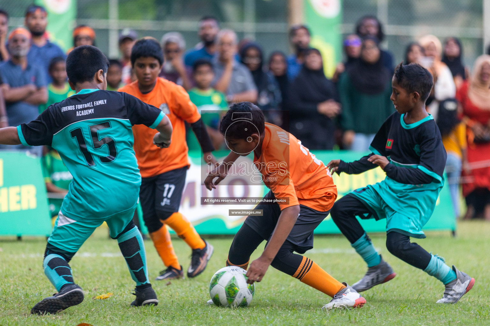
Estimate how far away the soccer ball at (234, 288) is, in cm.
726.2
